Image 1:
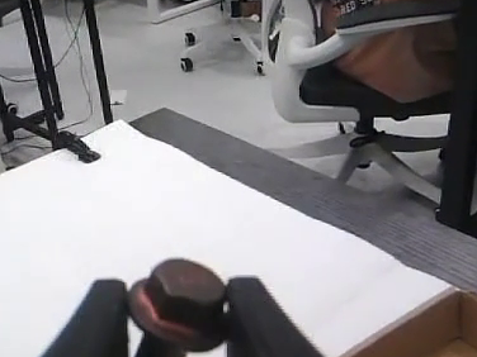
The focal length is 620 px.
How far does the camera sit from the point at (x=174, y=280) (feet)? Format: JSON {"result_ft": 0.4}
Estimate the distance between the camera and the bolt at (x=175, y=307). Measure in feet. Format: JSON {"result_ft": 0.4}
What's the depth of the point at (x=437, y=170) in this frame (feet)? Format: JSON {"result_ft": 6.0}
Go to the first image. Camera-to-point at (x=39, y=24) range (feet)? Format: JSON {"result_ft": 6.8}
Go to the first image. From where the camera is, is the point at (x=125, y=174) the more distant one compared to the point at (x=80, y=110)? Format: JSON {"result": false}
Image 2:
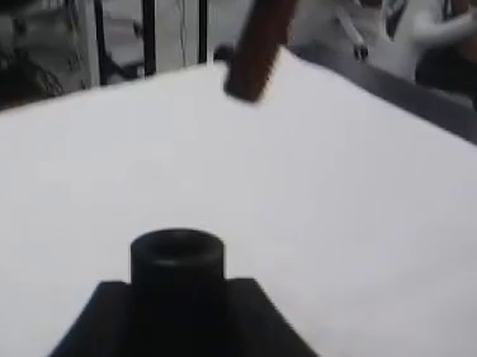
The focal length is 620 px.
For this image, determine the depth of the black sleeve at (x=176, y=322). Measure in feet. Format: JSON {"result_ft": 0.3}
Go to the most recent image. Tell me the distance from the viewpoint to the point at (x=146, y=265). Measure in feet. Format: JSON {"result_ft": 0.3}
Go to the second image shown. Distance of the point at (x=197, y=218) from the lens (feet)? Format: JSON {"result_ft": 1.6}
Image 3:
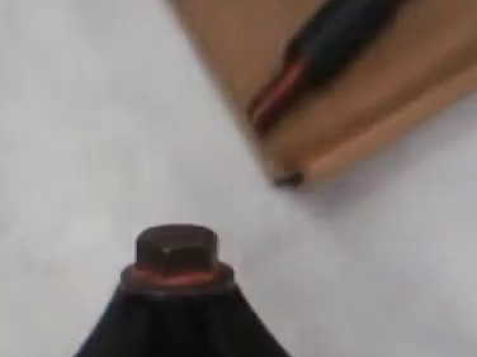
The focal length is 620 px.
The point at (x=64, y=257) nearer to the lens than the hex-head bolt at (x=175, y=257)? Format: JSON {"result": false}
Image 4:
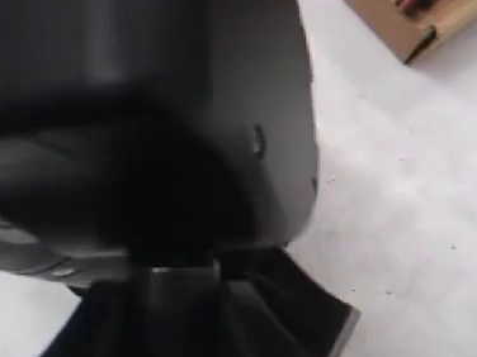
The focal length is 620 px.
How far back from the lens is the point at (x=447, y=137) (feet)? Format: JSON {"result_ft": 1.1}
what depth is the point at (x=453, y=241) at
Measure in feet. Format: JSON {"result_ft": 1.0}
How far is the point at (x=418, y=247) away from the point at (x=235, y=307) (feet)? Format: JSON {"result_ft": 0.7}
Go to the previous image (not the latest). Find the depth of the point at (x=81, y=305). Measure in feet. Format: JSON {"result_ft": 0.7}
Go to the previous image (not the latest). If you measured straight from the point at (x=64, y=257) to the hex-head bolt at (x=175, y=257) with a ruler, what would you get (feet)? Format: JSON {"result_ft": 0.4}
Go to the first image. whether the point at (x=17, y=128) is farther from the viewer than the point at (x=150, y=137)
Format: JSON {"result": true}
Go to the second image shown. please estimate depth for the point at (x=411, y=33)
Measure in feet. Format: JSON {"result_ft": 5.1}
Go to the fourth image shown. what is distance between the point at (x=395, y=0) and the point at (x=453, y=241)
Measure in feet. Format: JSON {"result_ft": 0.4}
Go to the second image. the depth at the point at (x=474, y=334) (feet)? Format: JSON {"result_ft": 1.4}
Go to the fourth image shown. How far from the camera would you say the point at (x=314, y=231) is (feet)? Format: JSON {"result_ft": 1.0}
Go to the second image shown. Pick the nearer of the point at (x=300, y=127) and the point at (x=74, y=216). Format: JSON {"result": "point at (x=74, y=216)"}
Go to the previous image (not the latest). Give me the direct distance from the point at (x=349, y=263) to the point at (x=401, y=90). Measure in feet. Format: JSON {"result_ft": 0.2}
